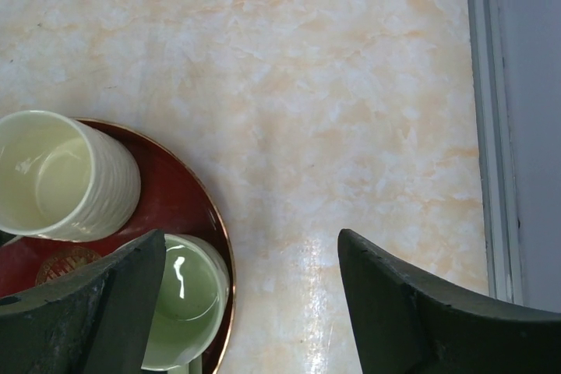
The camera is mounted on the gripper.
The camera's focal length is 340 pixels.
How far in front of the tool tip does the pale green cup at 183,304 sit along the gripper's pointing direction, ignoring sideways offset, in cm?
3.5 centimeters.
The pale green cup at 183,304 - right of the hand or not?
No.
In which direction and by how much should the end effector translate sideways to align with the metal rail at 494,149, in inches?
9.3 inches to the right.
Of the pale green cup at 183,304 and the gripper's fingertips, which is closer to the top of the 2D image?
The gripper's fingertips.
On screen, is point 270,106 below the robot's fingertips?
No.
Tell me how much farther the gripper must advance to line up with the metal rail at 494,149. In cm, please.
16.3 centimeters.
